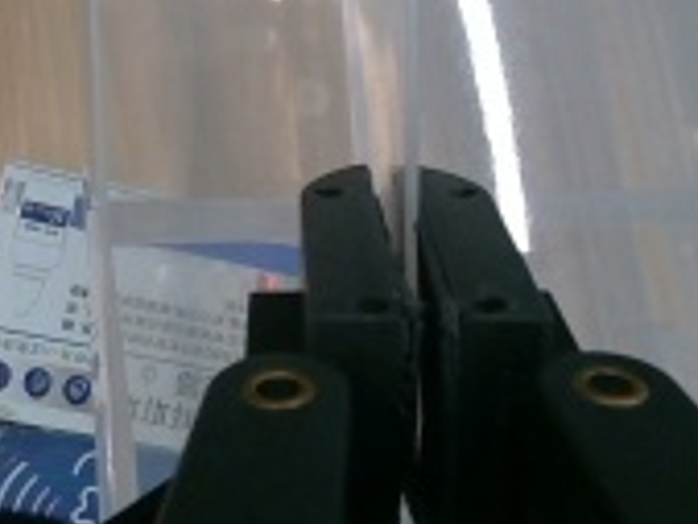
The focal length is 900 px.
As for pixel (55, 6) and pixel (220, 501), the farther away is pixel (55, 6).
Pixel (278, 427) lies at a distance from pixel (80, 47) of about 25 cm.
The z-distance from the camera to pixel (501, 501) is 8 cm.
Of the two, pixel (80, 47) and pixel (278, 427), the one nearest the camera is pixel (278, 427).
Pixel (629, 447) is at a depth of 7 cm.
